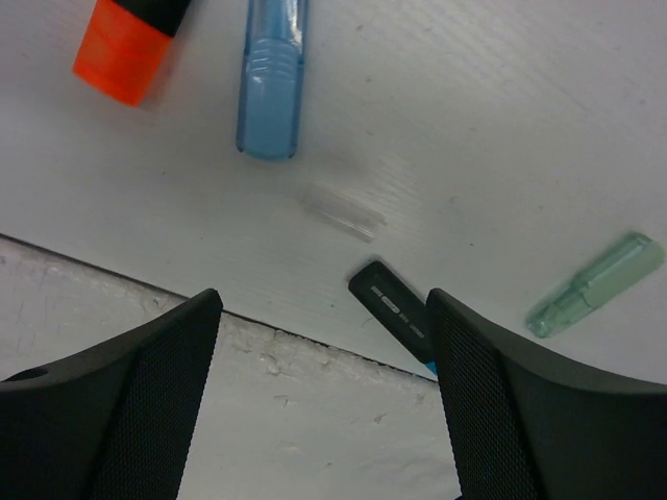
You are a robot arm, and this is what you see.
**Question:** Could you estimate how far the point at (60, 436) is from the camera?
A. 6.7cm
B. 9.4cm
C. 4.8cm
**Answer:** A.

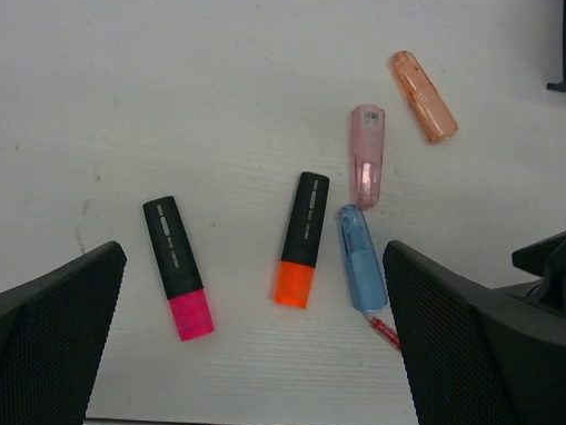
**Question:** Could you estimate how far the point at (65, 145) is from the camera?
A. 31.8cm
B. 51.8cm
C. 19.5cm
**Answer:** A.

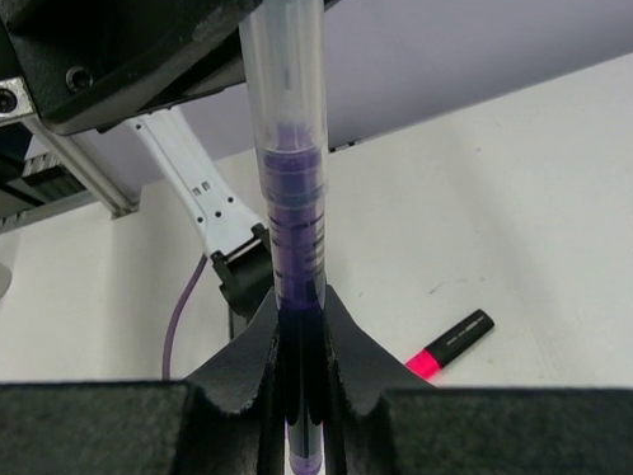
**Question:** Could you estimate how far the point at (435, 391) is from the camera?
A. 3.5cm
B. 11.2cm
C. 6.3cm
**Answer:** A.

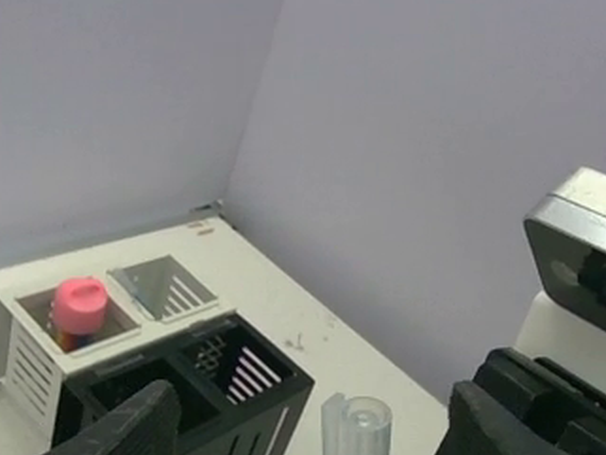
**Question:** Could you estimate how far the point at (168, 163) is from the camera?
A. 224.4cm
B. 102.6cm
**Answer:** B.

